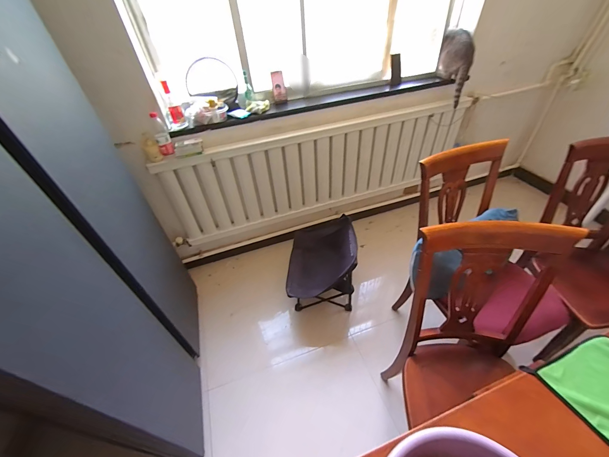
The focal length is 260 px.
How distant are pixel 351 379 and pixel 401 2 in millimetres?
1976

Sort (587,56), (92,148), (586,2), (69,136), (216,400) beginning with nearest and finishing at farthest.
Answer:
(69,136), (92,148), (216,400), (586,2), (587,56)

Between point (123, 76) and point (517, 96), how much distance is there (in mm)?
2246

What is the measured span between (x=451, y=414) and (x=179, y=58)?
1690 mm

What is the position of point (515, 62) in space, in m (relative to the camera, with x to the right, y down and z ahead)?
(1.282, -1.006, 1.606)

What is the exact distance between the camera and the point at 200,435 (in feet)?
3.560

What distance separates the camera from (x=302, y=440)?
3.999ft

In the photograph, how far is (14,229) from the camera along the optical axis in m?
0.492

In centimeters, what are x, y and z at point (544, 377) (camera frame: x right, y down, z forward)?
(53.6, 33.1, 58.9)

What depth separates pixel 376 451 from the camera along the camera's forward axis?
1.718 ft

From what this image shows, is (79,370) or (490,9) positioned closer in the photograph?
(79,370)

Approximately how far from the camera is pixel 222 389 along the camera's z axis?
52.03 inches

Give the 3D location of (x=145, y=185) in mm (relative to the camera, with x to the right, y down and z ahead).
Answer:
(-798, -215, 1329)

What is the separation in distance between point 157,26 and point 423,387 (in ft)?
5.939

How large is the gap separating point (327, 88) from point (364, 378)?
155.8 cm

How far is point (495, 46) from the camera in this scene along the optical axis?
59.45 inches

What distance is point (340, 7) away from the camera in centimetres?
131.3

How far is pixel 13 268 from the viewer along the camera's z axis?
0.535 m

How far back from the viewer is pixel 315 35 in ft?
4.366

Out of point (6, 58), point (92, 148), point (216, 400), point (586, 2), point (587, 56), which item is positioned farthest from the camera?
point (587, 56)

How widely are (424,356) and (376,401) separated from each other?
1.467ft

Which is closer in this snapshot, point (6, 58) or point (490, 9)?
point (6, 58)

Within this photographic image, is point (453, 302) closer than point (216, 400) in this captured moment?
Yes
